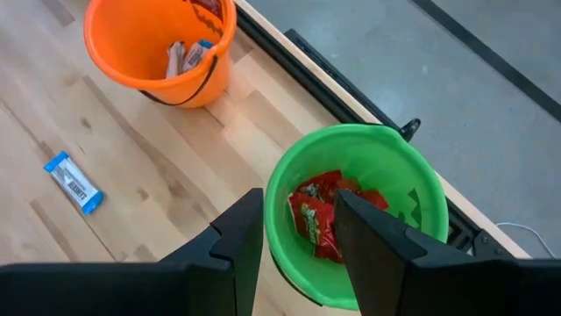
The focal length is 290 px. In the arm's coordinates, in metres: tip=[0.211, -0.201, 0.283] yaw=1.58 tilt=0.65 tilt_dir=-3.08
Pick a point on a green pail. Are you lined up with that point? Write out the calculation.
Green pail: pixel (383, 167)
Spot straight below the gripper: (296, 230)
Error right in the image ≈ 0.096 m
Error up in the image ≈ 0.064 m
Image right, in the arm's axes = (cos(yaw), sin(yaw)) = (cos(1.58), sin(1.58)) = (-0.009, 1.000)
Image up, in the arm's axes = (-sin(yaw), cos(yaw)) = (-1.000, -0.009)
Move = error right × image right + error up × image up = 0.096 × (-0.009, 1.000) + 0.064 × (-1.000, -0.009) = (-0.065, 0.095) m
Goal = tip + move = (0.211, -0.201) + (-0.065, 0.095) = (0.146, -0.106) m
Distance to move = √((-0.065)² + 0.095²) = 0.115 m
Lined up (within 0.02 m)? 0.115 ≥ 0.02, so no
